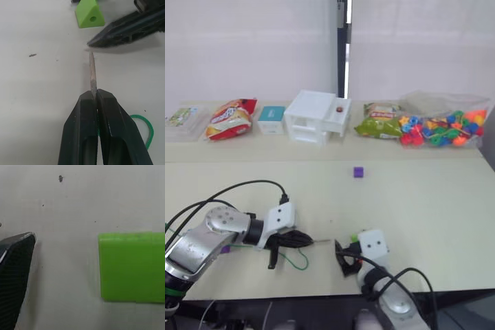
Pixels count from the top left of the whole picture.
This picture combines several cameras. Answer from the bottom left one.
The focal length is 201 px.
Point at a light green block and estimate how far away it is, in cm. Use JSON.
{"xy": [137, 266], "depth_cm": 8.0}
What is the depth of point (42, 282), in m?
0.10
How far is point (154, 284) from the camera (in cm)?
8.1
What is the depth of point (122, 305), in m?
0.09
